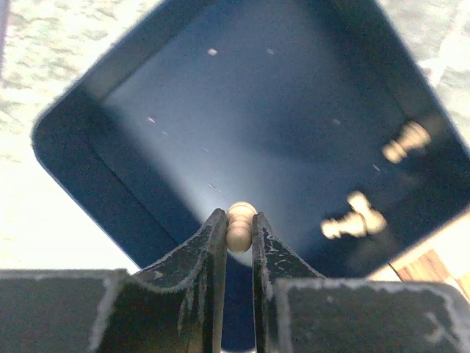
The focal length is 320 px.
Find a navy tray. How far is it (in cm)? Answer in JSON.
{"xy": [243, 104], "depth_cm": 21.3}
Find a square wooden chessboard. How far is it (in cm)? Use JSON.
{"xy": [464, 257], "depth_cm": 21.1}
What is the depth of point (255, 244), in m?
0.10
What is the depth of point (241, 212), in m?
0.15
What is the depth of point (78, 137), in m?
0.21
